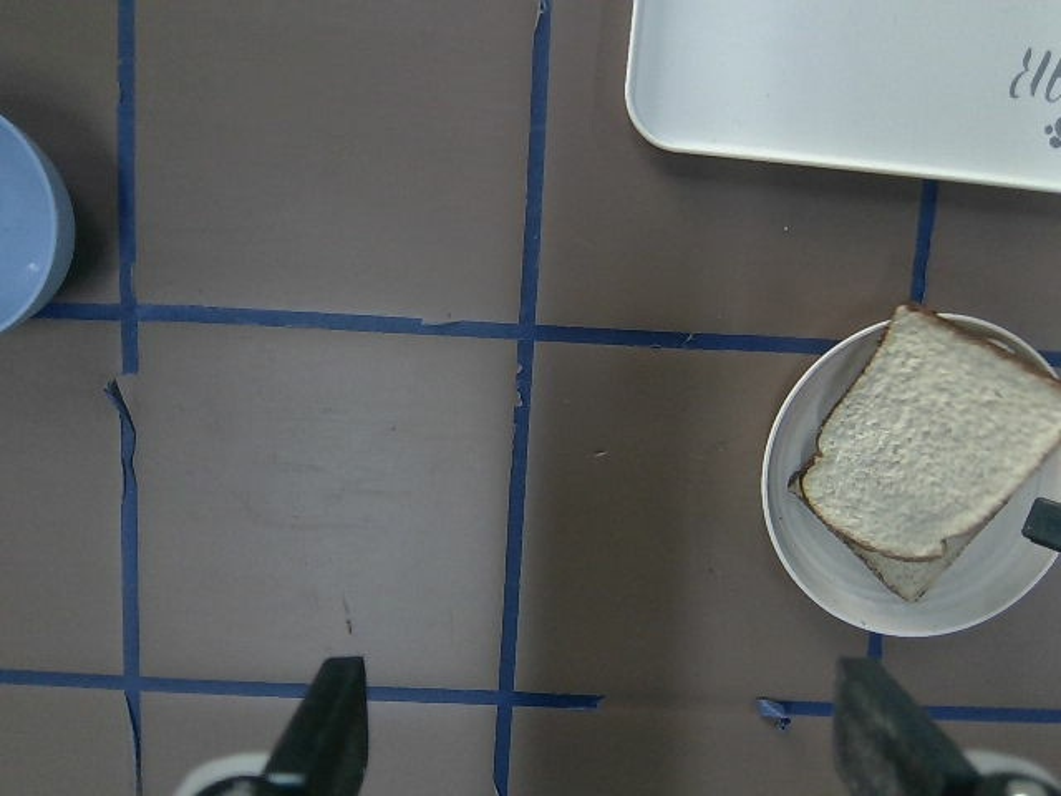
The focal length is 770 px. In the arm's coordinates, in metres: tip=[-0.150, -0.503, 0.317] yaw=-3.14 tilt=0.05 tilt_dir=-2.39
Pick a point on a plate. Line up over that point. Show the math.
Plate: at (1000, 564)
Where the gripper would land: (540, 450)
Error right in the picture ≈ 0.294 m
Error up in the picture ≈ -0.079 m
Picture right, in the arm's axes = (cos(yaw), sin(yaw)) = (cos(-3.14), sin(-3.14)) = (-1.000, -0.002)
Picture up, in the arm's axes = (-sin(yaw), cos(yaw)) = (0.002, -1.000)
Move = error right × picture right + error up × picture up = 0.294 × (-1.000, -0.002) + (-0.079) × (0.002, -1.000) = (-0.294, 0.078) m
Target = tip + move = (-0.150, -0.503) + (-0.294, 0.078) = (-0.444, -0.425) m
Distance to move = √((-0.294)² + 0.078²) = 0.304 m
Lined up already (within 0.02 m)? 0.304 ≥ 0.02, so no
